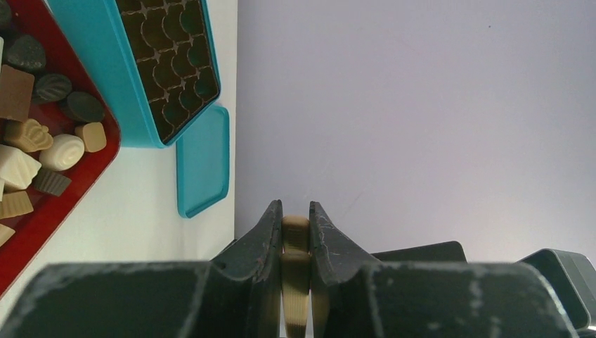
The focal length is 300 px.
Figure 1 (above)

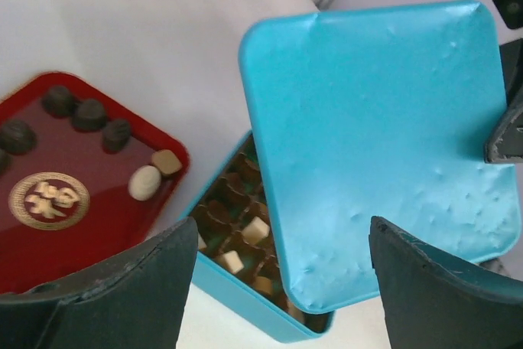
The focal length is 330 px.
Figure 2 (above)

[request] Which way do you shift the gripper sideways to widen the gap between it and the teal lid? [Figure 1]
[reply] Right.
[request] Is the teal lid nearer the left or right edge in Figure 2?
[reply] Right.
